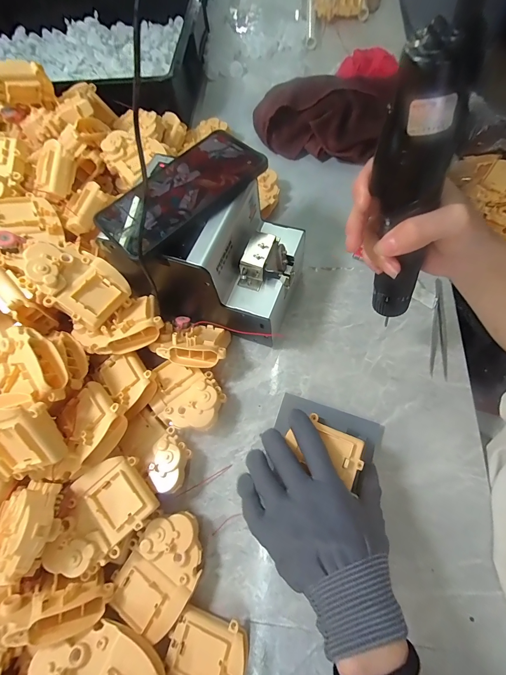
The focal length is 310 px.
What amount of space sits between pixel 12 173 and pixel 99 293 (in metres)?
0.198

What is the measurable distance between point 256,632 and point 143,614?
0.105 m

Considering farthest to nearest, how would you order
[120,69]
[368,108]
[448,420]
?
[120,69], [368,108], [448,420]

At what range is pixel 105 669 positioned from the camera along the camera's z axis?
240 millimetres

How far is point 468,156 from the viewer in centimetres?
65.7

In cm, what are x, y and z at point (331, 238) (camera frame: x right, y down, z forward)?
(11.5, -14.5, 45.1)

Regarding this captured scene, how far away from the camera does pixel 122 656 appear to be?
0.247 metres

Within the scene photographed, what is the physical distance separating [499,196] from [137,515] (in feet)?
2.838

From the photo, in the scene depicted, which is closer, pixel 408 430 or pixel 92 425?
pixel 92 425

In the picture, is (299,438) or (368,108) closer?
(299,438)

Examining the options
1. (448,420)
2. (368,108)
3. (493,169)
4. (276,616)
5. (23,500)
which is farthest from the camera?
(493,169)

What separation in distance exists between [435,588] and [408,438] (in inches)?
5.22

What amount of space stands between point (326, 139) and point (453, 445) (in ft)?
1.504

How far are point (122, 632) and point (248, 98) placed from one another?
30.96 inches

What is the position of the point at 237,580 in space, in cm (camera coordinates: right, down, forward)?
(-1.6, 23.8, 30.2)

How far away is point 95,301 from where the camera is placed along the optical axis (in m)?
0.329

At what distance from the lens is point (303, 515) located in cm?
22.8

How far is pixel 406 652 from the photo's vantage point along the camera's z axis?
0.196m

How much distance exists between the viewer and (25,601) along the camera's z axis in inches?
10.28

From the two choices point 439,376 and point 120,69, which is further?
point 120,69

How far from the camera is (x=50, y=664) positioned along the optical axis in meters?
0.242

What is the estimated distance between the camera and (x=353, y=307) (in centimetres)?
40.6

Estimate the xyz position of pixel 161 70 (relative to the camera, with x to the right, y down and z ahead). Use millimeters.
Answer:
(-165, -484, 560)
